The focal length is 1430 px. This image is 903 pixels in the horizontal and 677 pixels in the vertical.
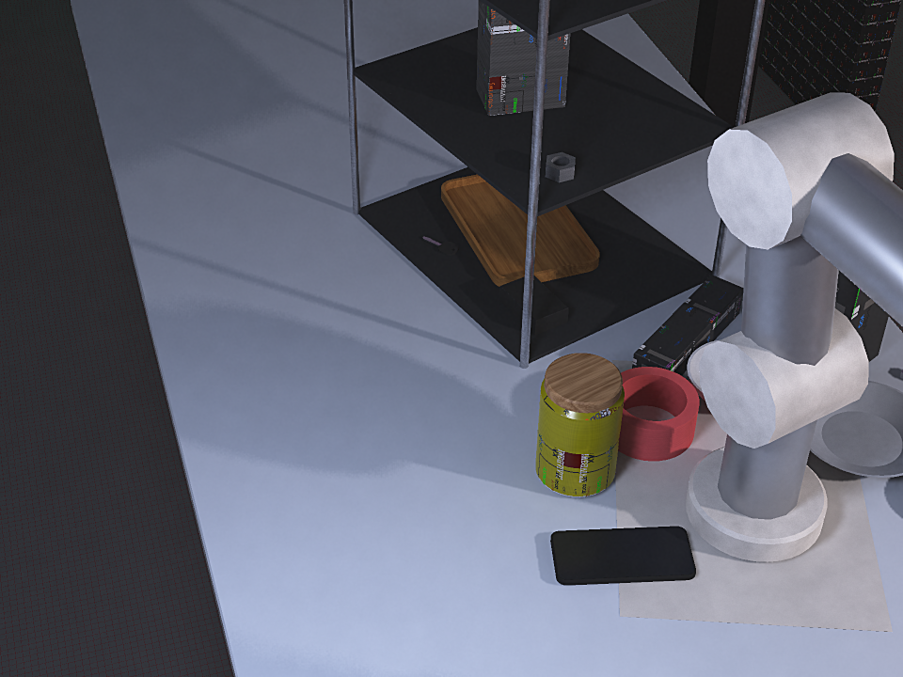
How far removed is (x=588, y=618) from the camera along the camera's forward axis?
1411 mm

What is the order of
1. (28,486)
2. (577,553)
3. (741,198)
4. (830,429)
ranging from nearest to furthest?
(741,198), (577,553), (830,429), (28,486)

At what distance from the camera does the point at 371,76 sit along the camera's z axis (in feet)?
5.823

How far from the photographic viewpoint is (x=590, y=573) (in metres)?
1.444

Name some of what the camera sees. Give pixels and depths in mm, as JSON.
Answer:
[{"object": "jar", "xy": [579, 424], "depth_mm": 1458}]

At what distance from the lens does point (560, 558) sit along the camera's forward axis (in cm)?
145.9

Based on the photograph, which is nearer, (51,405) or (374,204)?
(374,204)

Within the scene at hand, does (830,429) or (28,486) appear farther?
(28,486)

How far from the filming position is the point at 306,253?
6.106ft

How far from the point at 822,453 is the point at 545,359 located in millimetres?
341

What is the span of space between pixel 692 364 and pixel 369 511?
0.423 metres

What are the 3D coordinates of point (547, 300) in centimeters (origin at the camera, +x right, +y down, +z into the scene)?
(11.8, -4.6, 174.4)

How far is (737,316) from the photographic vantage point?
69.71 inches

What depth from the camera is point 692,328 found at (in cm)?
168.7

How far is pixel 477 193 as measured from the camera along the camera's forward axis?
1954 mm

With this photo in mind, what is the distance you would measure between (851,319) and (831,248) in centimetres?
41.6

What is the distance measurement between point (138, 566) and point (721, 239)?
134.2 cm

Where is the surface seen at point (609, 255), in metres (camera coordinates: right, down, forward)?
(0.204, -0.108, 1.854)
